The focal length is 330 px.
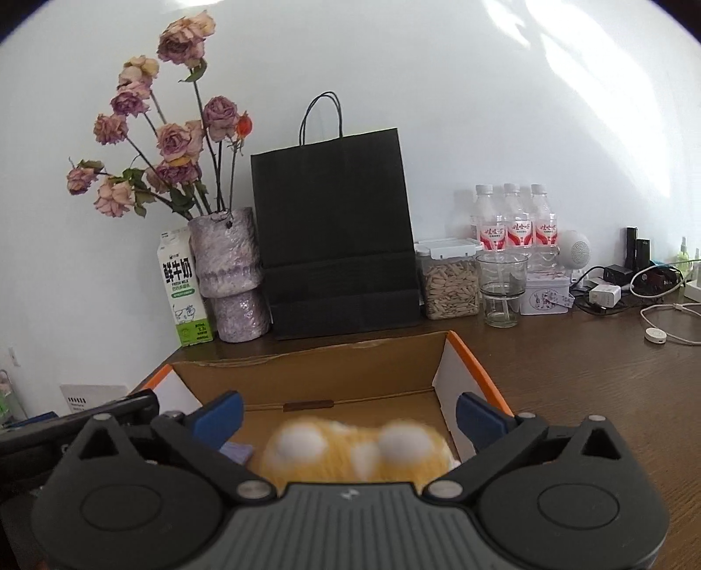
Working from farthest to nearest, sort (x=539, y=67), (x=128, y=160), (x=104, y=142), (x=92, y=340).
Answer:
(x=92, y=340), (x=128, y=160), (x=539, y=67), (x=104, y=142)

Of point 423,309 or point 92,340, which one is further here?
point 92,340

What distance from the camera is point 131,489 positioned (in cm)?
4.7

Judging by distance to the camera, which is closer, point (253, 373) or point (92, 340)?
point (253, 373)

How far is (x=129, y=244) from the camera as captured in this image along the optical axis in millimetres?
653

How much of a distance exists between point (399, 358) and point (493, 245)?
33.5 cm

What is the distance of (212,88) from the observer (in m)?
0.521

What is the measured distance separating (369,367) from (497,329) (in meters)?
0.256

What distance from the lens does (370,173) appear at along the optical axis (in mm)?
475

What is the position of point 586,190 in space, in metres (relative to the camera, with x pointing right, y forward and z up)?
(0.521, 0.539, 0.278)

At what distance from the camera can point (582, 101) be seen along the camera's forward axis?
1.542 feet

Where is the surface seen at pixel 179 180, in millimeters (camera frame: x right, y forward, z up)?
(-266, 427, 212)

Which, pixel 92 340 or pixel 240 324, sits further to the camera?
pixel 92 340

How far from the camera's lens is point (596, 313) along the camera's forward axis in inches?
17.82

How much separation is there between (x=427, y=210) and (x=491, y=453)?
1.924 feet

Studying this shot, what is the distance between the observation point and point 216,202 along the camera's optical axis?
1.663 ft

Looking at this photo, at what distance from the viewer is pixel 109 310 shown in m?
0.716

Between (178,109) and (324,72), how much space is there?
1.084 feet

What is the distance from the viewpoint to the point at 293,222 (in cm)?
51.6

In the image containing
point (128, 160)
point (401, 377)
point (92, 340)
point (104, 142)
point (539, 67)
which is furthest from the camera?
point (92, 340)

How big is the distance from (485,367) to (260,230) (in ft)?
1.337

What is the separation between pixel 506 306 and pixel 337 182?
33.6 cm

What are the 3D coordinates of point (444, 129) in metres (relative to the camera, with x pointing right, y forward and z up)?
(0.181, 0.534, 0.360)
